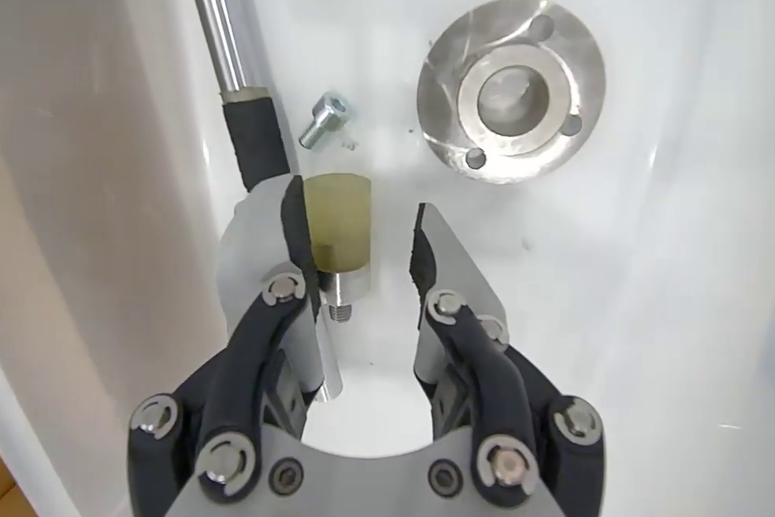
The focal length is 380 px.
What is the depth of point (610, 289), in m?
0.136
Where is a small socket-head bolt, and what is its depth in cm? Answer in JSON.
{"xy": [328, 118], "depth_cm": 14.0}
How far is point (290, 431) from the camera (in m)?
0.083
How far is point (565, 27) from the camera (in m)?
0.112
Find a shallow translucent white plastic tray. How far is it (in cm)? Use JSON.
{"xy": [701, 186], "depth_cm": 11.6}
